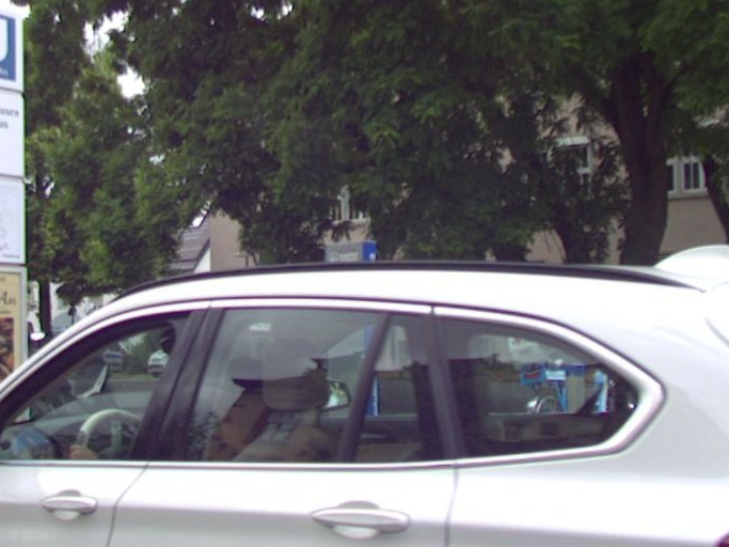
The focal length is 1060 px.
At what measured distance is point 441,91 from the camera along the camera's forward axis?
40.5ft

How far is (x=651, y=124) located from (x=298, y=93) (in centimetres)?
753

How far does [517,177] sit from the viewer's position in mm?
14217

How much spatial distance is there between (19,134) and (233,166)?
5.07 meters

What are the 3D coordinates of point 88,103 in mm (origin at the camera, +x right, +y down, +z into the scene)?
(-4879, -2917, 18284)

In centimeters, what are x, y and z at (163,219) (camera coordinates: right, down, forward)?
(-288, -75, 1495)

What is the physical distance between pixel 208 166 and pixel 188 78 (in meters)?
1.76

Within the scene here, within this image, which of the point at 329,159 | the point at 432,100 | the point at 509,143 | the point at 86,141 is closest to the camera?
the point at 432,100

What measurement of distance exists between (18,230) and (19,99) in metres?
1.12

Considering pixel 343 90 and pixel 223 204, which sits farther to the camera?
pixel 223 204

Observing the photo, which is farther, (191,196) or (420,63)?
(191,196)

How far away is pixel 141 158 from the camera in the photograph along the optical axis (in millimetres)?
15522

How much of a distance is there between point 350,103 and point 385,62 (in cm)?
67

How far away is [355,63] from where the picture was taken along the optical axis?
41.4 ft

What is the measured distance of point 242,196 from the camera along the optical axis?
14.6 metres

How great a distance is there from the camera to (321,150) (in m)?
13.0

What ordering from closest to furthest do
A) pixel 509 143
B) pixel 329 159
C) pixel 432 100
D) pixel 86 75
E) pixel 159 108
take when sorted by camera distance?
pixel 432 100
pixel 329 159
pixel 509 143
pixel 159 108
pixel 86 75

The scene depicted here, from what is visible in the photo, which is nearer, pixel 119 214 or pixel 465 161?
pixel 465 161

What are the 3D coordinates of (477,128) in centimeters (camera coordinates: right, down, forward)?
(136, -175, 1362)

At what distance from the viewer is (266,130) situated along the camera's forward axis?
14.2 m

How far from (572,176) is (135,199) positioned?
7004mm

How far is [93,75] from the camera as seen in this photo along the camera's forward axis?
20729 mm

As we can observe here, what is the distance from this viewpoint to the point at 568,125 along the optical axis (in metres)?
18.7
